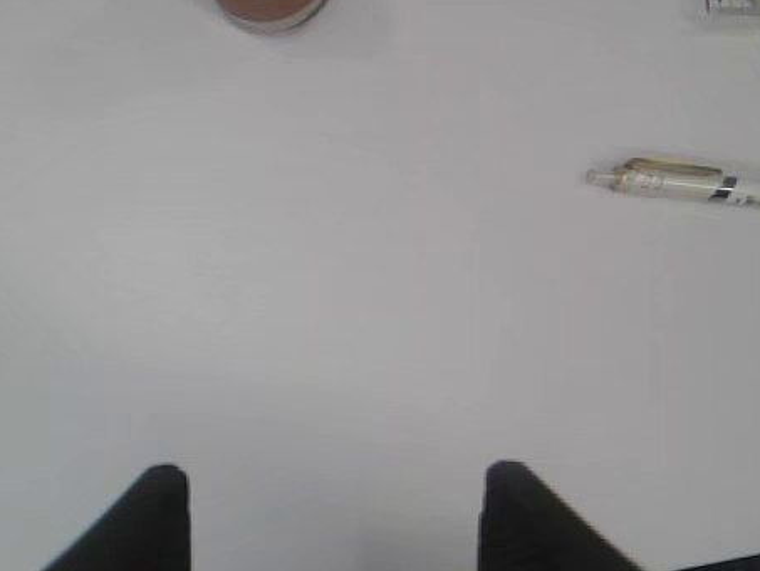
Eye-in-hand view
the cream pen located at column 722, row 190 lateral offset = 17.1cm to the right
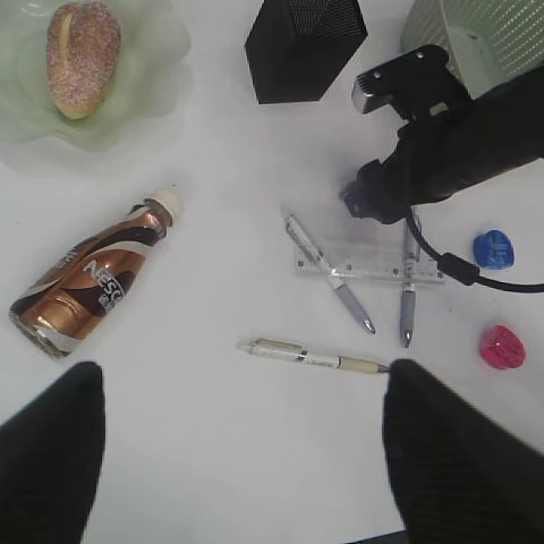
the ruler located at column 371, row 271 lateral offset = 12.8cm to the right
